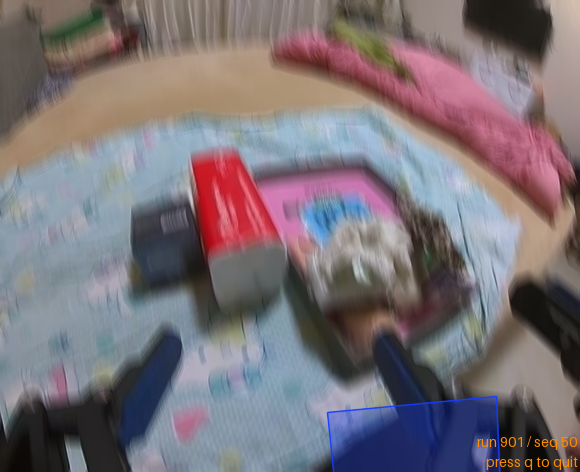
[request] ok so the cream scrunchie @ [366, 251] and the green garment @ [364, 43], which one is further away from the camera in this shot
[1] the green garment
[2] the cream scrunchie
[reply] 1
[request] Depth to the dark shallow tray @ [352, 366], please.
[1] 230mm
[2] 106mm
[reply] 1
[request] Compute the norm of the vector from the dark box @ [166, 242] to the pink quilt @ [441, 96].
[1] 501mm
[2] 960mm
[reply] 2
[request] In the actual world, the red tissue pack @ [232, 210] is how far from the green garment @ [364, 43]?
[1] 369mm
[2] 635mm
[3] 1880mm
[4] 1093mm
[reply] 4
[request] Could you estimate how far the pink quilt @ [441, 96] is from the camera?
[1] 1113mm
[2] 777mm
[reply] 2
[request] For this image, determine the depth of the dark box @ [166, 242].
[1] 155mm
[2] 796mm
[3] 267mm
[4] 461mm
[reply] 3
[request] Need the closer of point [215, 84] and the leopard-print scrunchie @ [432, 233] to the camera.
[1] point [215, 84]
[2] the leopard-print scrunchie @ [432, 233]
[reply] 2
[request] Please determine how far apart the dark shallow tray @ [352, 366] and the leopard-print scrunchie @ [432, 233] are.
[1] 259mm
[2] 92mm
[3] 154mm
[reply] 3
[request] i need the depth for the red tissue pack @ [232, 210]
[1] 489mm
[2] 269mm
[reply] 2
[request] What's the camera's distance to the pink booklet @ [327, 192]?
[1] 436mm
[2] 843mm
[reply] 1
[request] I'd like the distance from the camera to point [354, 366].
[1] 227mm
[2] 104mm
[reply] 1
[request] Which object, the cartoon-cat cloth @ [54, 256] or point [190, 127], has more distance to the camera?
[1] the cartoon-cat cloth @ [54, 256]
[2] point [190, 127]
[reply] 2
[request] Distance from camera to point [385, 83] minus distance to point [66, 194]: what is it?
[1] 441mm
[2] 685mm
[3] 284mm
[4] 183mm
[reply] 1
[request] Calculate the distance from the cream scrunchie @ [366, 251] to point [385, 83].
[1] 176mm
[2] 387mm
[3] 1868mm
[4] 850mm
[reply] 4
